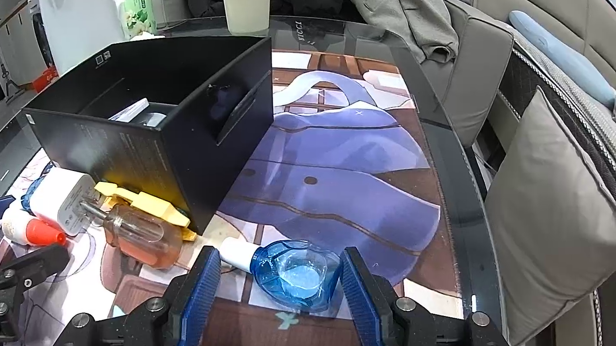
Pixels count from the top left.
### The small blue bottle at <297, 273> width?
2.5 cm.

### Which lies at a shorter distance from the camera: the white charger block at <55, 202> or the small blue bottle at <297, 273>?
The small blue bottle.

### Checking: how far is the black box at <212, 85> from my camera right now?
11.8 cm.

